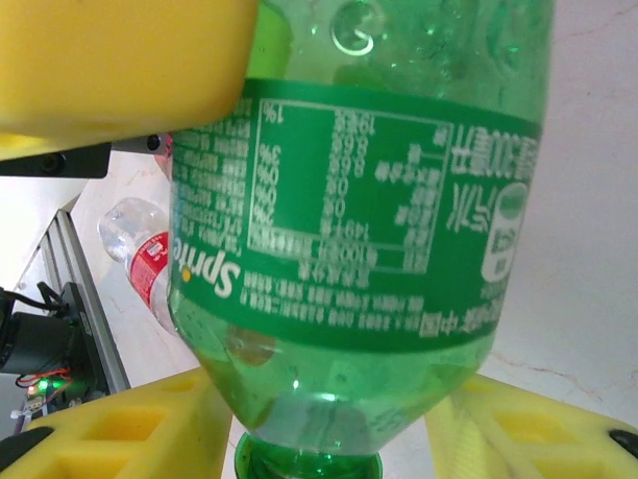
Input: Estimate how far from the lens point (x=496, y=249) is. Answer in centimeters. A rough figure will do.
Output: It's roughly 6 cm from the lens.
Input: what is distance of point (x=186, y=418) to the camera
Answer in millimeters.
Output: It's roughly 68 mm from the lens.
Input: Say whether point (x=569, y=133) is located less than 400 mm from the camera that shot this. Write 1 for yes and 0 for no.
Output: 1
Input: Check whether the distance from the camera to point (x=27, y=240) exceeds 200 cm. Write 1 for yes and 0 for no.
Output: 0
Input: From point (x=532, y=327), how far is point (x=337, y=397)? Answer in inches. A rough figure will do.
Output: Roughly 6 in in a straight line.
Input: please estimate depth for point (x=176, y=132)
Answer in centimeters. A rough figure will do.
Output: That's 6 cm.
